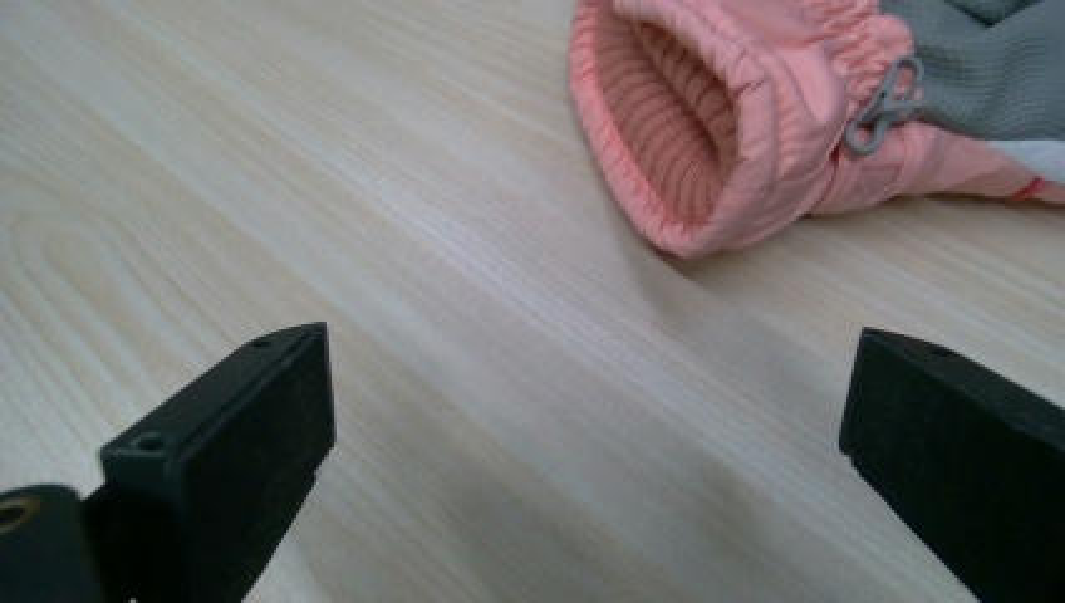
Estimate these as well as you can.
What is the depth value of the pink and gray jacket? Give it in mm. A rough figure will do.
Approx. 124 mm.
